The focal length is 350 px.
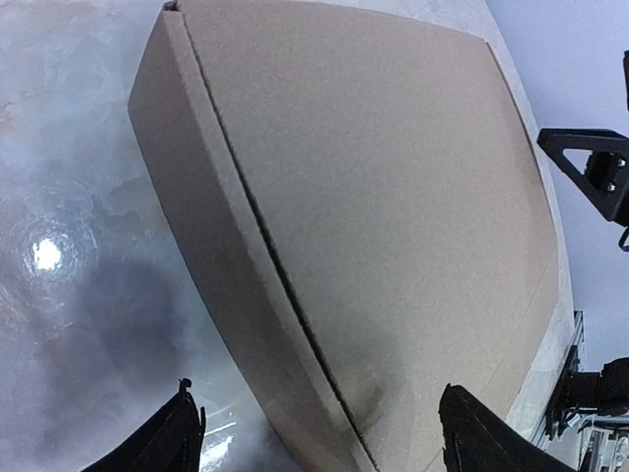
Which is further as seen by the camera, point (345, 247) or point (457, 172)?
point (457, 172)

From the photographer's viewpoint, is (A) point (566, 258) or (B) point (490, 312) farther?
(A) point (566, 258)

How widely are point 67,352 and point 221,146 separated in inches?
3.68

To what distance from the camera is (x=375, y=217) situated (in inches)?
4.22

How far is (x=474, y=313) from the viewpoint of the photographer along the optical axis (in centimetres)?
14.0

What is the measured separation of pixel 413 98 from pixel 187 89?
0.09 m

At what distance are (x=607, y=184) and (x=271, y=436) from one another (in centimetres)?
28.8

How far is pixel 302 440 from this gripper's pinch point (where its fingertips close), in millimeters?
39

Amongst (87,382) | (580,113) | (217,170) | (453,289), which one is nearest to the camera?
(217,170)

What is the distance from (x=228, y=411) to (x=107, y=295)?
0.07m

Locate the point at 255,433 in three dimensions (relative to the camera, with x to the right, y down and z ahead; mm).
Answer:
(-27, 88, 137)

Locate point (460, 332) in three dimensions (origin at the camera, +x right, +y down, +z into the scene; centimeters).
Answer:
(5.9, 3.9, 13.1)

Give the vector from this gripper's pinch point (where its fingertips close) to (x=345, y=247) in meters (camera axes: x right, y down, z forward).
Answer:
(0.007, -0.048, 0.003)

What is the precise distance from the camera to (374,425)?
9.6 centimetres

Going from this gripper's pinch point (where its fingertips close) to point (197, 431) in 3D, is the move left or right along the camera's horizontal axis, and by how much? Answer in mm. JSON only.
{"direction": "left", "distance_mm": 38}

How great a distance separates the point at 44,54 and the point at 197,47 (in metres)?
0.09

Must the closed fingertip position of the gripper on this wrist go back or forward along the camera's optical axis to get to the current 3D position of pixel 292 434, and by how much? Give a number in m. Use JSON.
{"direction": "forward", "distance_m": 0.030}

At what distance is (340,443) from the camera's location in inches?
3.64

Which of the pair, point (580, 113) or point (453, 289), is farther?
point (580, 113)

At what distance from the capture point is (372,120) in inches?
4.48

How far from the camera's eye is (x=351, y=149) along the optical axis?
0.10m

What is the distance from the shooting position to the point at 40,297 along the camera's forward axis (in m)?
0.10

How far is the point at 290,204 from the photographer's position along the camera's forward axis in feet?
0.29

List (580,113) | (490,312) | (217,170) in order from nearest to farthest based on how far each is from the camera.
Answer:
(217,170), (490,312), (580,113)

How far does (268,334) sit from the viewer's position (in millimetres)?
95

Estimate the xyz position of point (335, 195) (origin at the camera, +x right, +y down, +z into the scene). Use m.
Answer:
(0.006, -0.012, 0.098)

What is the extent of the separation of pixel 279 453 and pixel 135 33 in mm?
207
